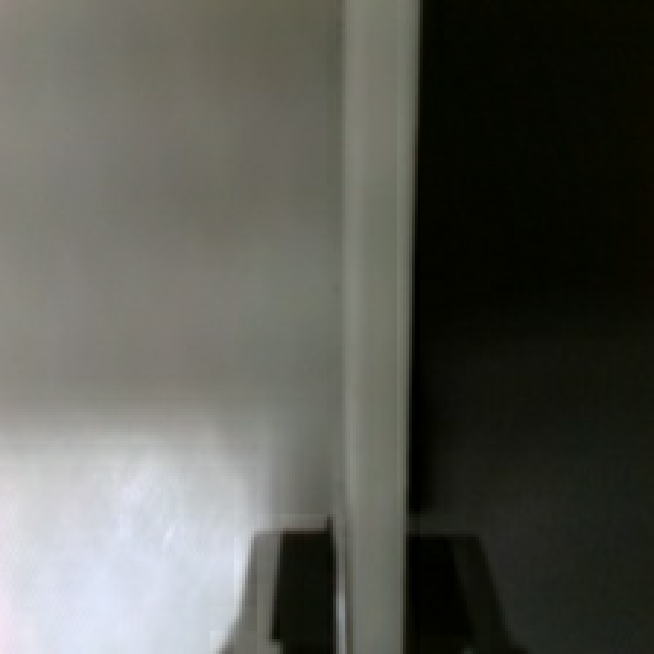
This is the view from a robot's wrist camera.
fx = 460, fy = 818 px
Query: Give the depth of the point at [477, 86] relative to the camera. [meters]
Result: About 0.07 m
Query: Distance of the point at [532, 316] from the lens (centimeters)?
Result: About 7 cm
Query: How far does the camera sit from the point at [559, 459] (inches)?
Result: About 3 in
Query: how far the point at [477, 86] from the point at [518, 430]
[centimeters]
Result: About 3 cm
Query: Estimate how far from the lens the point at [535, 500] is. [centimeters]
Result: About 8 cm
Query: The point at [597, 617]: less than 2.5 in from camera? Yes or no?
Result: No
